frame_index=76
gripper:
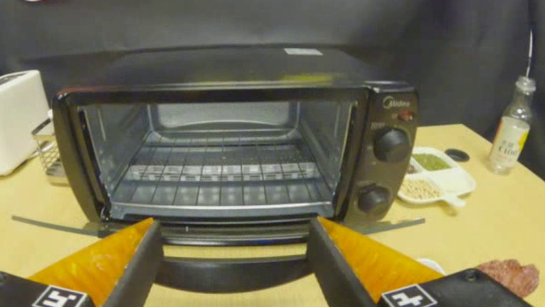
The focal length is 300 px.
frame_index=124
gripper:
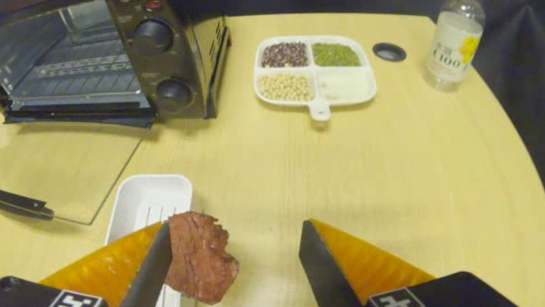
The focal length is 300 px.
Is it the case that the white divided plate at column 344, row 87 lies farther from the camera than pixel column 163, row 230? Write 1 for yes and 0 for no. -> 1
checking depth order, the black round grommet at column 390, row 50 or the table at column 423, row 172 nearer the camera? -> the table
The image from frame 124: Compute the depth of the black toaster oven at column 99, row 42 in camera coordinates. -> 403mm
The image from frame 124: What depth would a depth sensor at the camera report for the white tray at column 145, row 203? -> 258mm
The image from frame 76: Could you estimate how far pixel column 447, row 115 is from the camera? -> 737mm
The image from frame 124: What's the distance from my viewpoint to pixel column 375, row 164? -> 298mm
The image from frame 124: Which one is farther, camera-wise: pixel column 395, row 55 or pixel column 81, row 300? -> pixel column 395, row 55
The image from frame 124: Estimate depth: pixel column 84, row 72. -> 351mm
